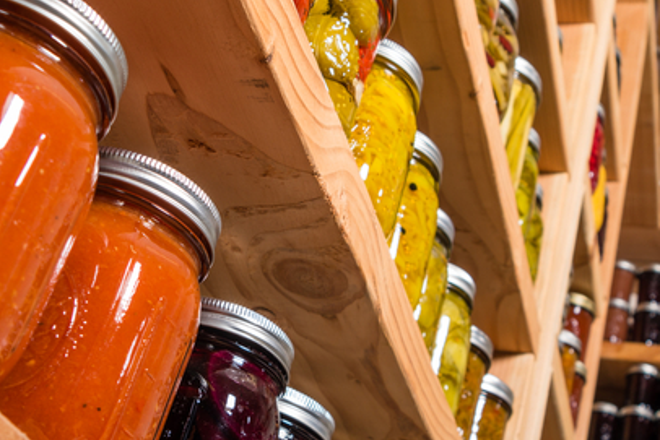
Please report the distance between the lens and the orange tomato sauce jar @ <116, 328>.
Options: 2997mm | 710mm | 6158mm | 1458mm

710mm

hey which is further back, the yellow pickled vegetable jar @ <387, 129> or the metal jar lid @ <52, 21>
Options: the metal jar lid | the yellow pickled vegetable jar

the yellow pickled vegetable jar

